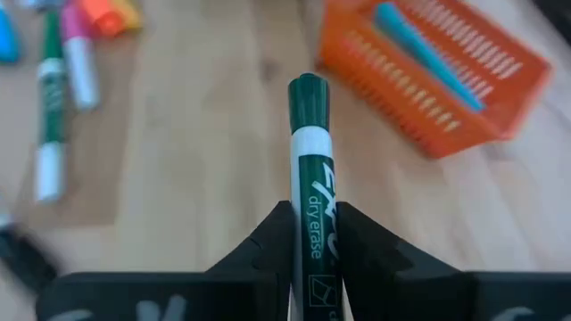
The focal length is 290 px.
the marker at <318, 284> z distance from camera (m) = 0.084
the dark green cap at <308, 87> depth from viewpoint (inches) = 4.5
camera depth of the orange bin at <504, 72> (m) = 0.232
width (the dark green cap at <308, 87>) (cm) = 1.6
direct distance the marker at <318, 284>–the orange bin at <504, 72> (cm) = 24.9
